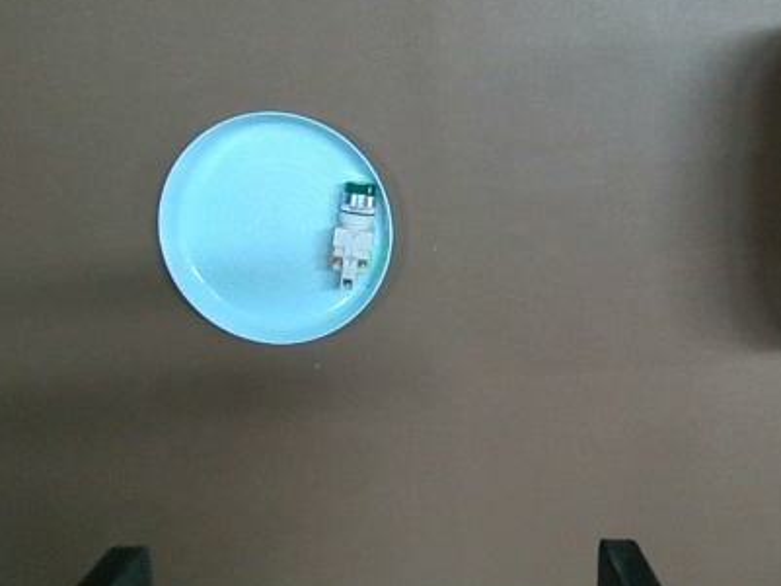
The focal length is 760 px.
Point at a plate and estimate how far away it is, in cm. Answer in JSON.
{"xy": [254, 187], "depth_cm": 60.0}
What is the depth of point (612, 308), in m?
0.619
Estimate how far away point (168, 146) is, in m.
0.596
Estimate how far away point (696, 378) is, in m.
0.631
